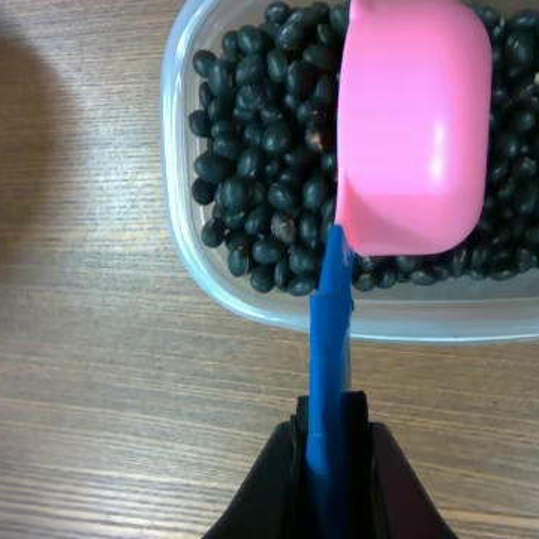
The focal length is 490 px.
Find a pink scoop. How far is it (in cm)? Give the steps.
Position in the image: (418, 53)
Edge pixels: (338, 126), (486, 129)
Span in pixels = √((486 − 338)² + (129 − 126)²) = 148 px
Actual span ≈ 3.8 cm
Depth = focal length × actual span / span in pixels = 490 × 3.8 / 148 = 12.6 cm
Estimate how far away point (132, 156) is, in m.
0.237
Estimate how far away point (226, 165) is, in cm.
15.1
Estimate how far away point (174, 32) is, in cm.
14.9
